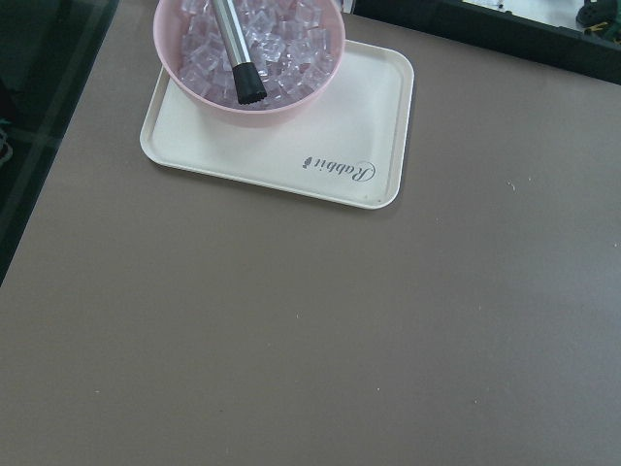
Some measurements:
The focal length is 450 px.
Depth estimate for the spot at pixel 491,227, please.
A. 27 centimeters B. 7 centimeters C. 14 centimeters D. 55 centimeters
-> D
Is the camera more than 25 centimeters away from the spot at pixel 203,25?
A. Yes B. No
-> A
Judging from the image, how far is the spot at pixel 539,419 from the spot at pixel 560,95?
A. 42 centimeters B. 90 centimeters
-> A
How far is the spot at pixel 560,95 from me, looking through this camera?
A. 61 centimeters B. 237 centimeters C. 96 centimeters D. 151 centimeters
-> A
